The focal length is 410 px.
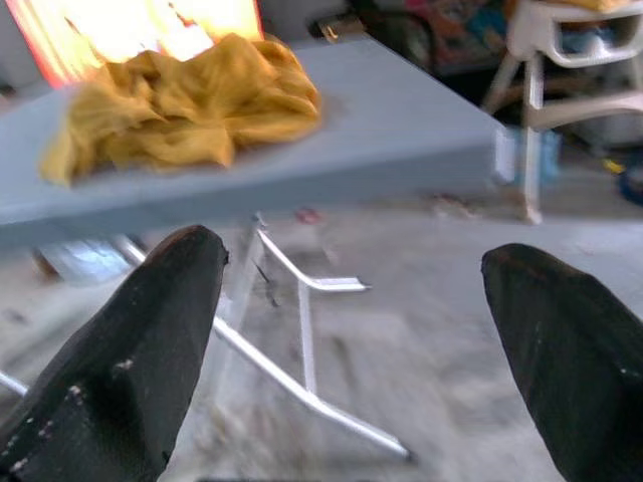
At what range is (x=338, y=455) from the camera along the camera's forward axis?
2.827ft

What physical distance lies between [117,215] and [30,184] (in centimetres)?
12.9

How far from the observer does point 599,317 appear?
2.56 inches

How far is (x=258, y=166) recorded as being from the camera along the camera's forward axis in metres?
0.358

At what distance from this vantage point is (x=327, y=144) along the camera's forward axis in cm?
37.8

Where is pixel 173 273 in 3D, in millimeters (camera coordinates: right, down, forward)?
(-26, 7, 73)

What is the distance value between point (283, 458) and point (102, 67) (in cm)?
81.6

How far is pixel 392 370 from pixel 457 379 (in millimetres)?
157

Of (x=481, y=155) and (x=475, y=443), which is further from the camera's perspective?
(x=475, y=443)

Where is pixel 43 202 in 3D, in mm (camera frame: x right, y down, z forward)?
(-248, -32, 363)

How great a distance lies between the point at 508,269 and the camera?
90 mm

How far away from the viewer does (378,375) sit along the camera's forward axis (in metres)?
1.014

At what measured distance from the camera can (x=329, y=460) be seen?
85.7cm

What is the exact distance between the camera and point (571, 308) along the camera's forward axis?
6.9 centimetres

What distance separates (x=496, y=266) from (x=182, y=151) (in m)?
0.345

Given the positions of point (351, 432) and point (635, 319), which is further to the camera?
point (351, 432)

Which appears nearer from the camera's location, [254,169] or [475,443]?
[254,169]

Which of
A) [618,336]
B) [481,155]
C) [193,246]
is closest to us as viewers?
[618,336]

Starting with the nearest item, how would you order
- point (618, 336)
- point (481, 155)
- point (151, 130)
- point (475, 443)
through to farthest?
point (618, 336) → point (481, 155) → point (151, 130) → point (475, 443)

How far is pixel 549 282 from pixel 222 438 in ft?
3.318

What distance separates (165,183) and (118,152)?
0.316 ft

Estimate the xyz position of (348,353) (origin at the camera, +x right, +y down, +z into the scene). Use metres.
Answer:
(0.077, 0.313, 1.086)

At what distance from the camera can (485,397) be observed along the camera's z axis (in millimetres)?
922
